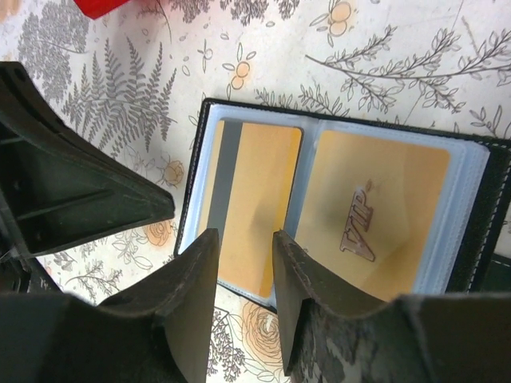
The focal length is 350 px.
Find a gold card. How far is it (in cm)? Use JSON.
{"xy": [378, 177], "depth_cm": 14.3}
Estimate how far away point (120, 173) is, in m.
0.191
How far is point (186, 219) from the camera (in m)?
0.219
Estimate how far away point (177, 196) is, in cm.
22.9
